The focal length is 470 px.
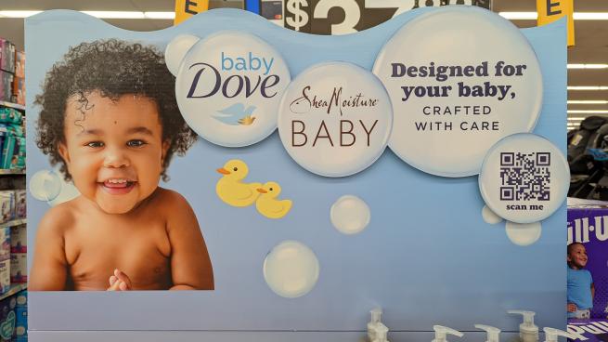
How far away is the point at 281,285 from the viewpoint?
1231 mm

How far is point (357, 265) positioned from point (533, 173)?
509mm

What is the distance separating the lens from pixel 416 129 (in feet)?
3.96

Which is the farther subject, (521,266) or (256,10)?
(256,10)

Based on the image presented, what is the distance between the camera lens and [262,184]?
124 cm

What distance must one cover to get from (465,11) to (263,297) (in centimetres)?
91

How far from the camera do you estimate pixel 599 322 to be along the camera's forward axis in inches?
57.0

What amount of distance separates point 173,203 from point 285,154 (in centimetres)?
33

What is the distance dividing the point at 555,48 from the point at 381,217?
0.62 metres

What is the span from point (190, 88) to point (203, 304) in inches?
22.6

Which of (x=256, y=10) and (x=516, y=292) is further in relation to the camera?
(x=256, y=10)

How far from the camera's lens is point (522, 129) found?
1198 mm

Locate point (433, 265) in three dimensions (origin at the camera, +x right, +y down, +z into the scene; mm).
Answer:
(341, 247, 1224)

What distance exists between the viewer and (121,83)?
123cm

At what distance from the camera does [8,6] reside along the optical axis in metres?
5.46

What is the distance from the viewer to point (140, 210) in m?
1.24

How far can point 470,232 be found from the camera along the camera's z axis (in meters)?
1.22

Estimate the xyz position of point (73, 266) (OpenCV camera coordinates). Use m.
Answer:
(-0.62, 0.25, 1.25)

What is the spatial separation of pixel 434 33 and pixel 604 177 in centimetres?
211

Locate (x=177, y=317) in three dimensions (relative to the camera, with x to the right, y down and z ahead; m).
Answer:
(-0.34, 0.39, 1.25)

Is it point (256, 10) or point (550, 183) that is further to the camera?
point (256, 10)
